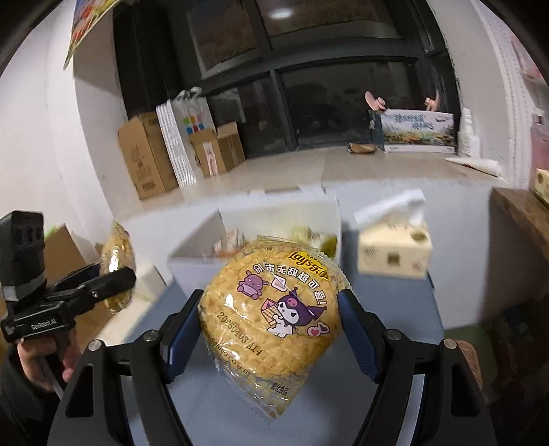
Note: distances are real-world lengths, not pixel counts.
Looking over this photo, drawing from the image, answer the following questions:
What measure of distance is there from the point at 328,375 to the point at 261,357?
0.202 metres

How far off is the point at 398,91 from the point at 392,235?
827 mm

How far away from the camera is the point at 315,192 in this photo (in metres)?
0.475

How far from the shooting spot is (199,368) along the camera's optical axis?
26.7cm

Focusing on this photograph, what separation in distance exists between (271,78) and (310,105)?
0.736 ft

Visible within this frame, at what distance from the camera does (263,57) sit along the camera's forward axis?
0.712 m

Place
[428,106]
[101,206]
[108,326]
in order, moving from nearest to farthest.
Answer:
[428,106]
[108,326]
[101,206]

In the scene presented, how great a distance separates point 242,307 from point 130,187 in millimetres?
1076

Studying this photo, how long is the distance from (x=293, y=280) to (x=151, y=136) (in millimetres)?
935

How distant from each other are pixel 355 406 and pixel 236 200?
1.687ft

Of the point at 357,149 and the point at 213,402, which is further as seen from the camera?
the point at 357,149

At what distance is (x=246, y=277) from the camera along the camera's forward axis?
4.25 inches

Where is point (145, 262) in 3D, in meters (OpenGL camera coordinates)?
(-0.590, -0.120, -0.869)

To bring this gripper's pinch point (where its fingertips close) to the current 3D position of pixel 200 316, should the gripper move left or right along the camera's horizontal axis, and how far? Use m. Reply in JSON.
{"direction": "left", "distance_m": 0.037}

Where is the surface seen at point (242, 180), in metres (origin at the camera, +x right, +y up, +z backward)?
(-0.092, 0.184, -0.665)

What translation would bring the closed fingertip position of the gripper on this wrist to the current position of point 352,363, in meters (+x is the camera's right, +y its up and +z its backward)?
(0.108, -0.130, -0.098)

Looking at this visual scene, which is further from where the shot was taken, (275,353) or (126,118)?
(126,118)

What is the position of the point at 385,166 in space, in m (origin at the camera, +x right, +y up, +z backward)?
(0.311, 0.192, -0.490)

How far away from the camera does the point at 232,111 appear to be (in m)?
0.942

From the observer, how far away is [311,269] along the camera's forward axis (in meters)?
0.114

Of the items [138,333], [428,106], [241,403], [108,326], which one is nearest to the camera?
[241,403]

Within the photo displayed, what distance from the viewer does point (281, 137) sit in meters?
0.956

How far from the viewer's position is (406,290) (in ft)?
0.985

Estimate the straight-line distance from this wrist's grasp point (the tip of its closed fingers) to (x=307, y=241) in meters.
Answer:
0.293

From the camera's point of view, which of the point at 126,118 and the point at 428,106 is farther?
the point at 126,118

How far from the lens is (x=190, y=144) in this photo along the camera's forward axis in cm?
82.6

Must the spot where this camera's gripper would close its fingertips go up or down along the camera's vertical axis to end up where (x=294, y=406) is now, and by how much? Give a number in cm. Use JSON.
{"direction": "down", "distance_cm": 17.0}
